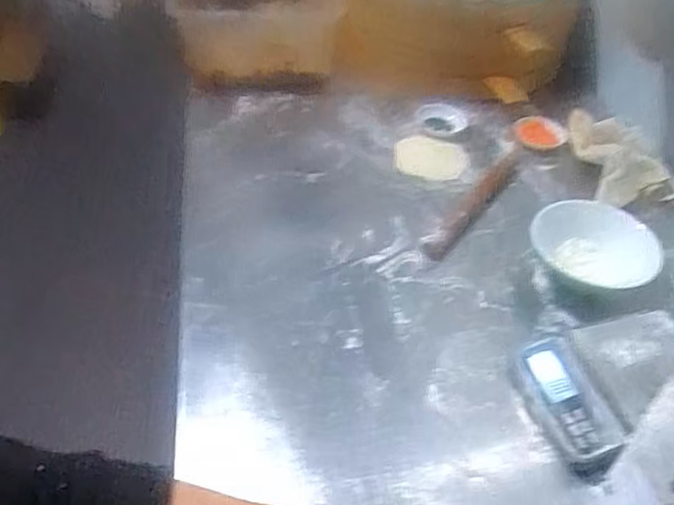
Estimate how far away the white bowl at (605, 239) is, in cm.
94.8
